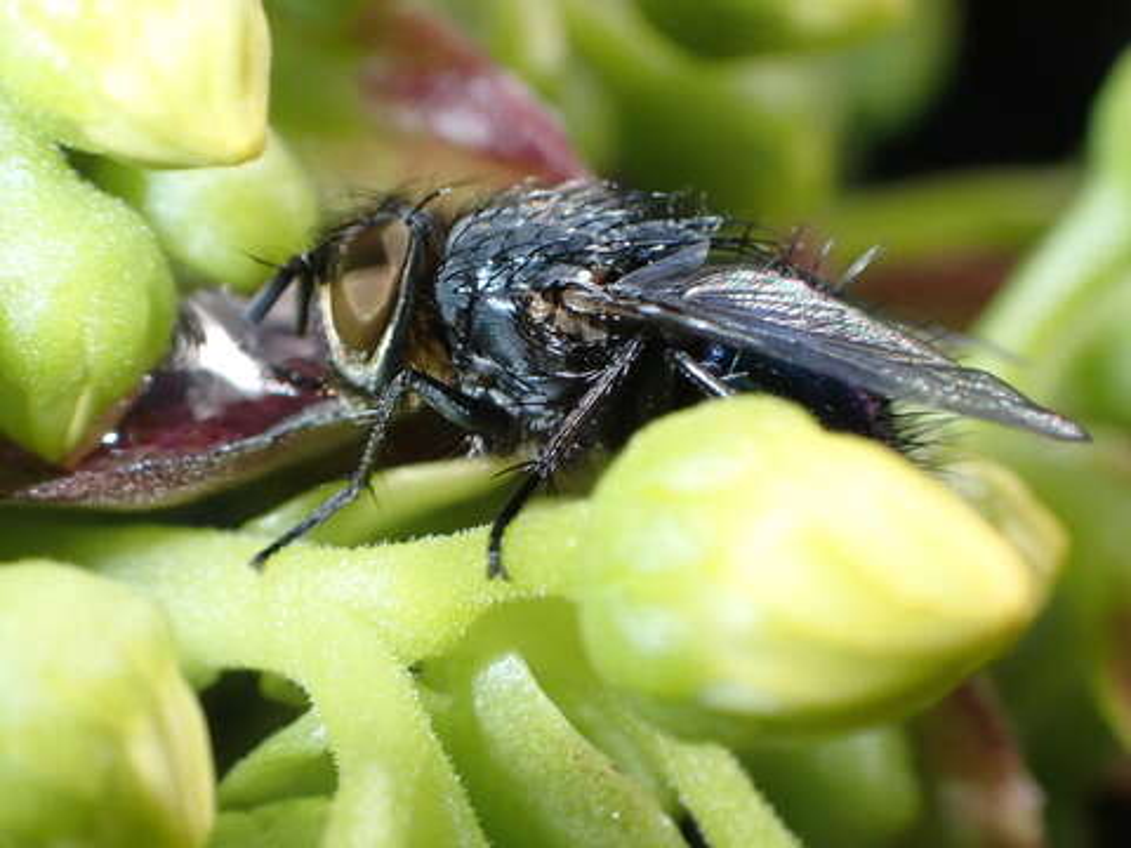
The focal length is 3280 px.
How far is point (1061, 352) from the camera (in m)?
0.050
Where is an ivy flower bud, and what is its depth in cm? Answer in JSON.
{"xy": [788, 573], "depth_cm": 3.3}
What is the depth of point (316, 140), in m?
0.047
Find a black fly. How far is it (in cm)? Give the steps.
Location: (597, 330)
Edge pixels: (258, 302), (1085, 436)
Span in pixels = √((1085 − 258)² + (436 − 302)²) = 838 px
Actual span ≈ 1.0 cm
Distance from the camera = focal length × actual span / span in pixels = 3280 × 1.0 / 838 = 3.9 cm
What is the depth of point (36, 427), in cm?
3.8
